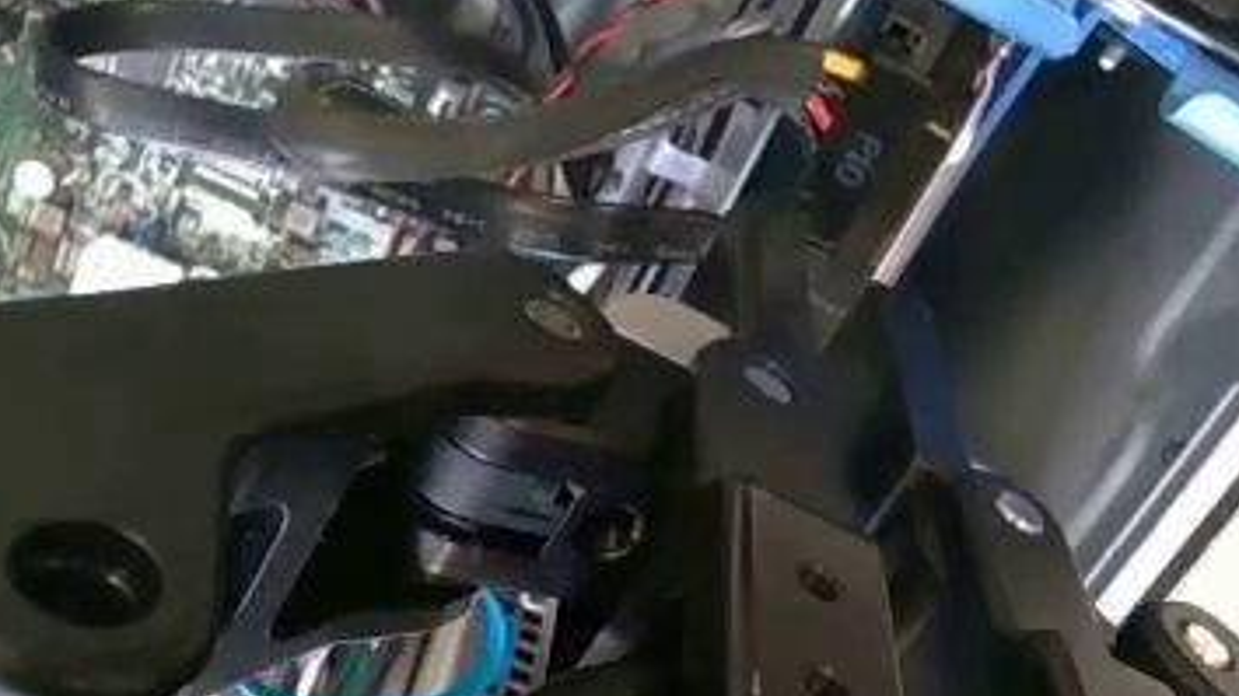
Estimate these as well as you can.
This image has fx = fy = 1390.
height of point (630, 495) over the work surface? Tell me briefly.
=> Its height is 218 millimeters.
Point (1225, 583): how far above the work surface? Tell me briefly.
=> It's 0 millimeters up.
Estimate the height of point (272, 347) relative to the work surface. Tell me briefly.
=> It's 229 millimeters up.
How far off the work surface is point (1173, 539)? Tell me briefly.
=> It's 160 millimeters up.
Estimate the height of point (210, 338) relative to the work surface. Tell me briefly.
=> Its height is 231 millimeters.
